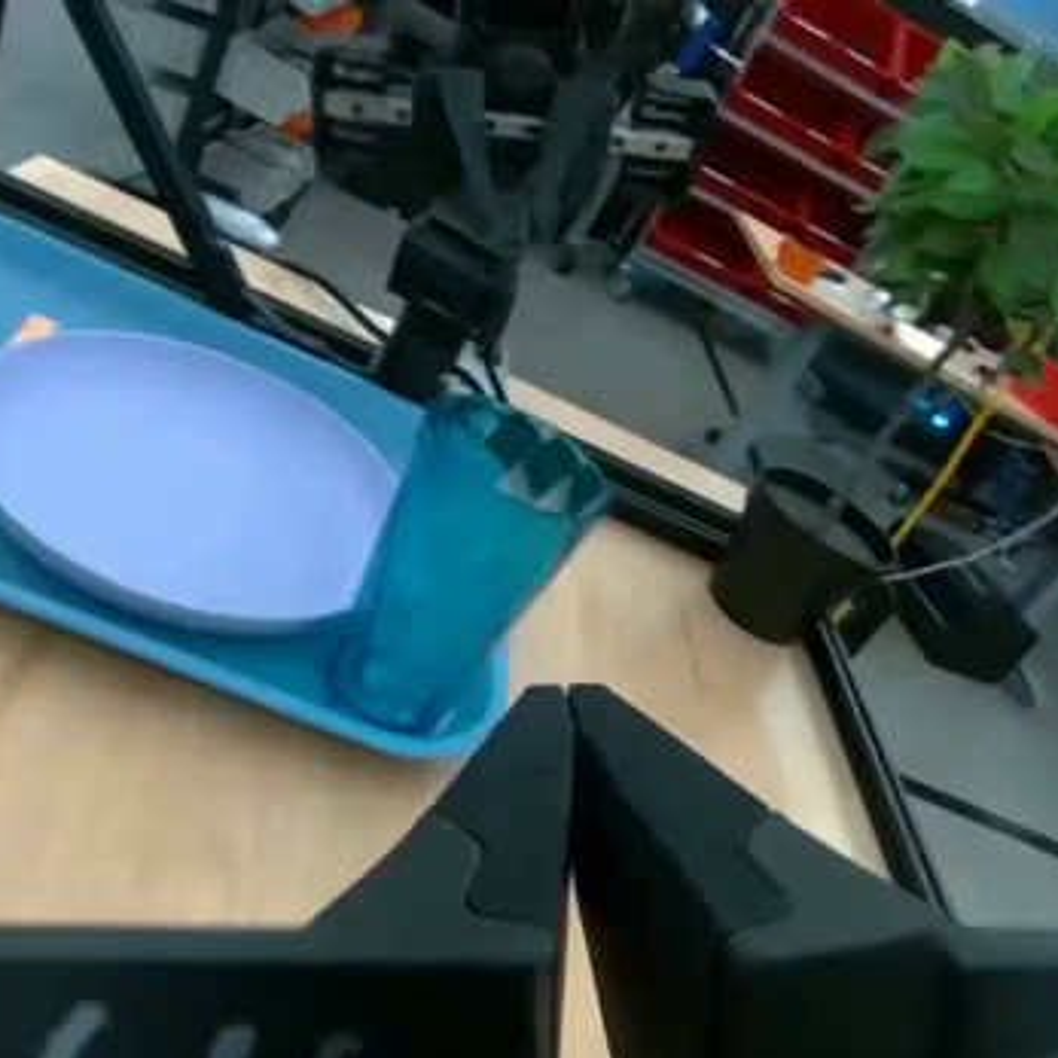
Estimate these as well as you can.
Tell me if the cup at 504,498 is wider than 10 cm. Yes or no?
No.
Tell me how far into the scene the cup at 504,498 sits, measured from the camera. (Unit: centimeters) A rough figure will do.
40
